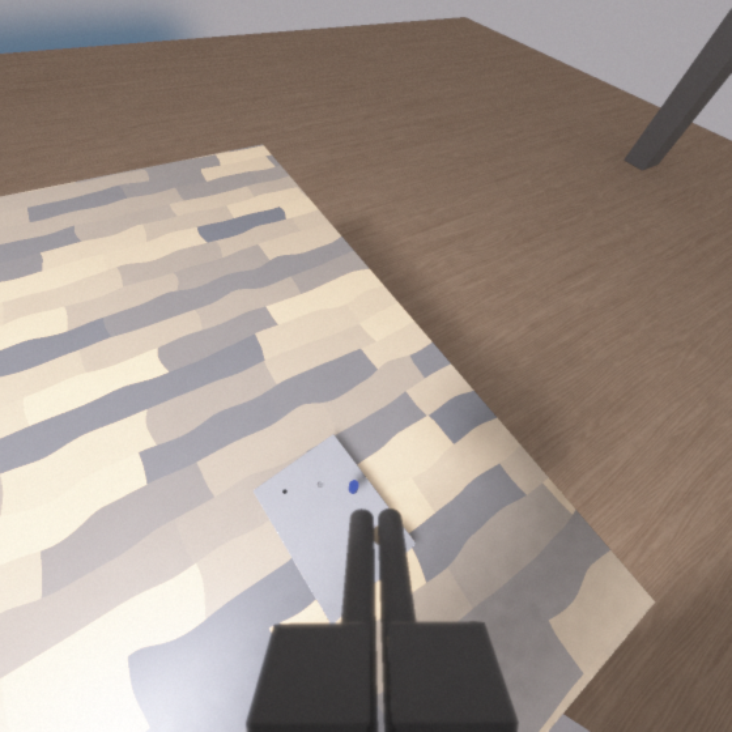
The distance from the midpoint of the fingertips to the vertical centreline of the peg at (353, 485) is 61 mm.
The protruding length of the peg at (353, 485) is 19 mm.
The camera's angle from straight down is 32°.
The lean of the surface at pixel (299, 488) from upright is 90°.
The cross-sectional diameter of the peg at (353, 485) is 10 mm.
